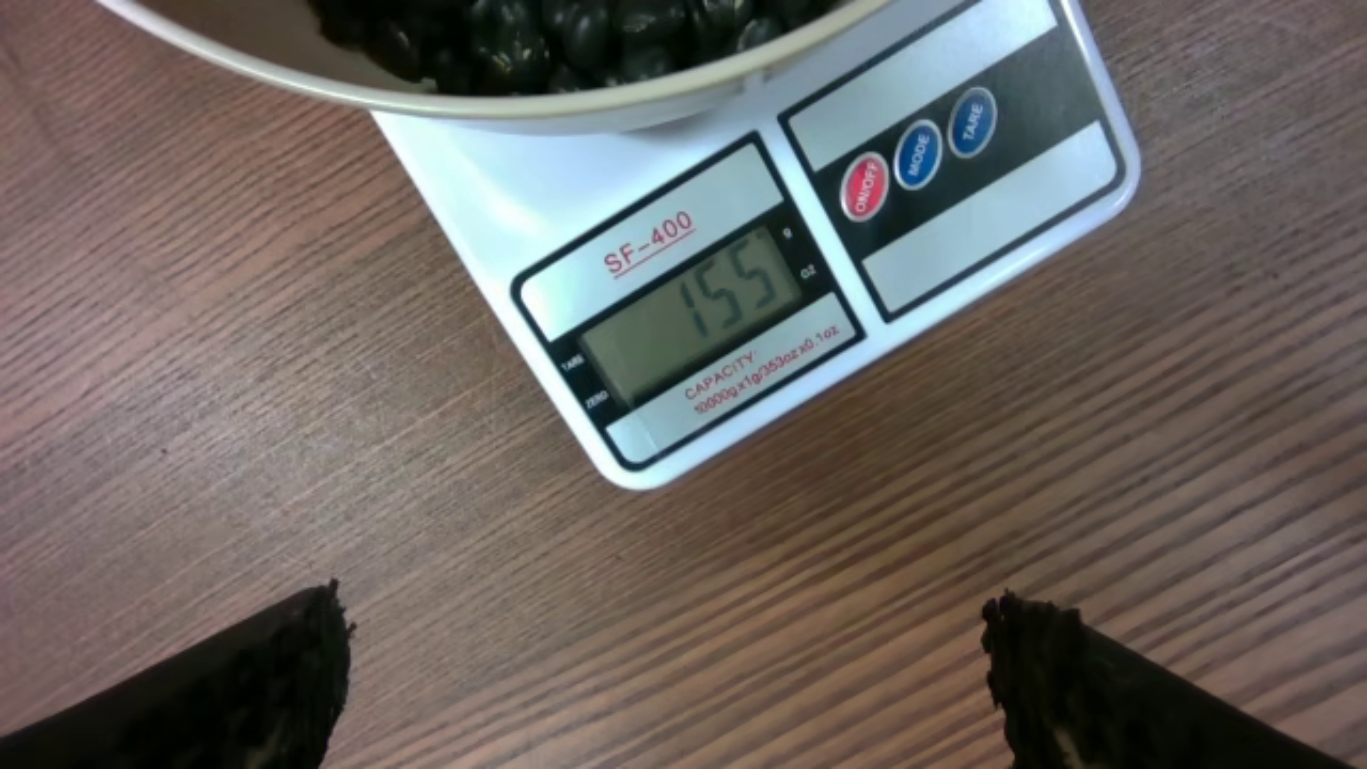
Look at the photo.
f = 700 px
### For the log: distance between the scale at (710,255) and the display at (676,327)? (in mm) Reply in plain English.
The display at (676,327) lies at a distance from the scale at (710,255) of about 19 millimetres.

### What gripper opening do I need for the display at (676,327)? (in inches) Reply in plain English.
The span of the display at (676,327) from edge to edge is 0.8 inches.

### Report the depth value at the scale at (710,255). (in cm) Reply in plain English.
Relative to the camera, the scale at (710,255) sits at a depth of 16.2 centimetres.

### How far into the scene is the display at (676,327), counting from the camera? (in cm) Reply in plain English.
From the lens, the display at (676,327) is about 16.5 centimetres away.

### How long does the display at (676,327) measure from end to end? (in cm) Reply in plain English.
In real life, the display at (676,327) is about 5.1 centimetres long.

